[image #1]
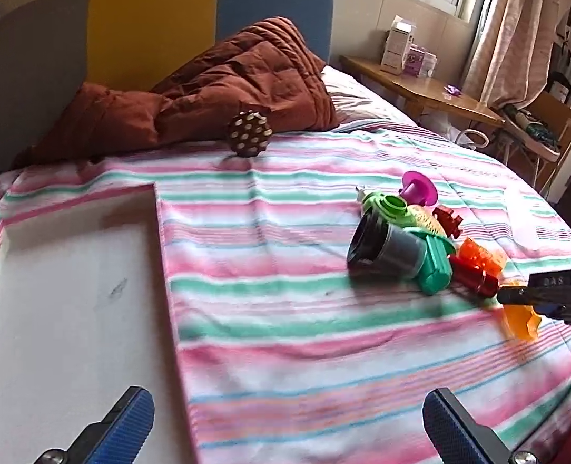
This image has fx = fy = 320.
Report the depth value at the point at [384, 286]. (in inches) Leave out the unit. 11.5
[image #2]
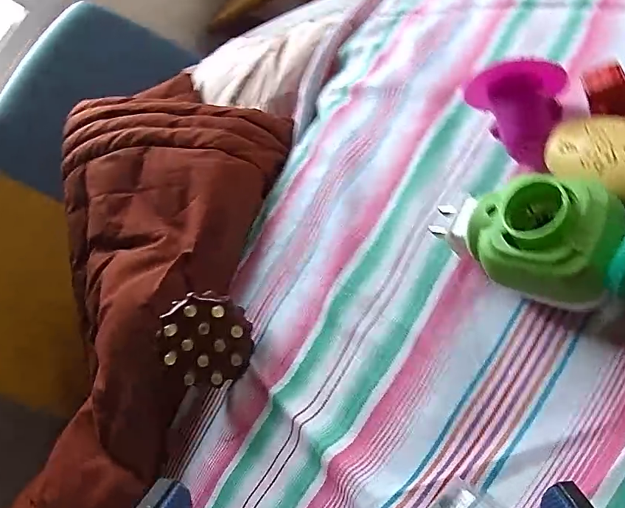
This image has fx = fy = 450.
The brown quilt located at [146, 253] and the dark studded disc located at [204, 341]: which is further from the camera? brown quilt
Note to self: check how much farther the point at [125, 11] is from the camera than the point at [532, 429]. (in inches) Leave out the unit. 32.8
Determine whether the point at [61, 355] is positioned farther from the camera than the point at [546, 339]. Yes
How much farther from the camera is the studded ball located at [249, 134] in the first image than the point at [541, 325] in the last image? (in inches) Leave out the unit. 9.8
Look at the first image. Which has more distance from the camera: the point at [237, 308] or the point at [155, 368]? point at [237, 308]
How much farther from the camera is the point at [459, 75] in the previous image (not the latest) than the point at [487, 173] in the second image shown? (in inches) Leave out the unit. 47.8
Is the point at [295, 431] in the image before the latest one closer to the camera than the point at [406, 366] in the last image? Yes
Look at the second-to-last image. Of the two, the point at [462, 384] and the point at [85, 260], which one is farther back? point at [85, 260]
